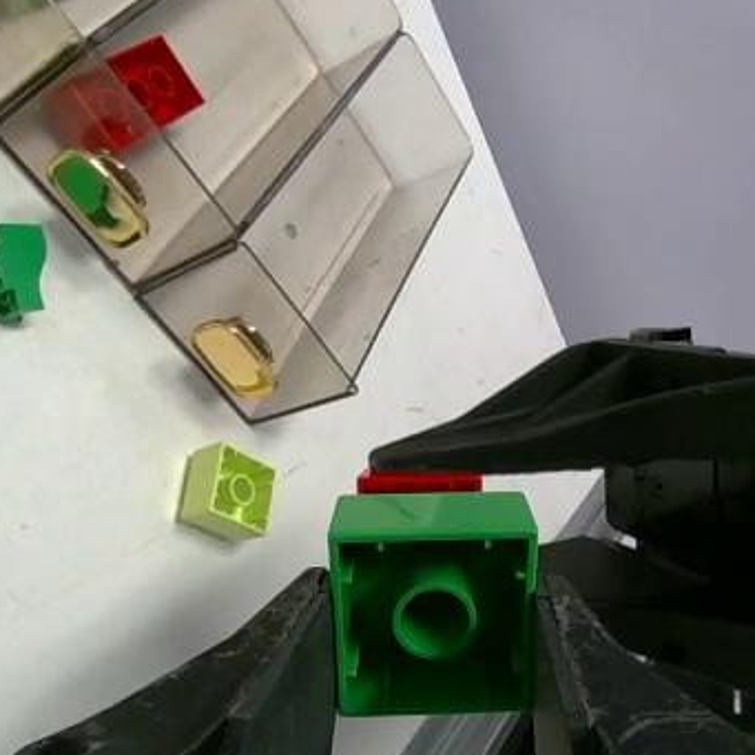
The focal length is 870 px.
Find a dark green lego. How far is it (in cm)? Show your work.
Location: (432, 570)
Edge pixels: (432, 493), (436, 713)
Size in pixels = sqrt((436 - 432)^2 + (713 - 493)^2) = 220 px
True size: about 3.8 cm
Depth = focal length * true size / size in pixels = 870 * 3.8 / 220 = 15.0 cm
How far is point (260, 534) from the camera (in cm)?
37.3
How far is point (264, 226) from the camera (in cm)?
44.0
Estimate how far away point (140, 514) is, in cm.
34.9
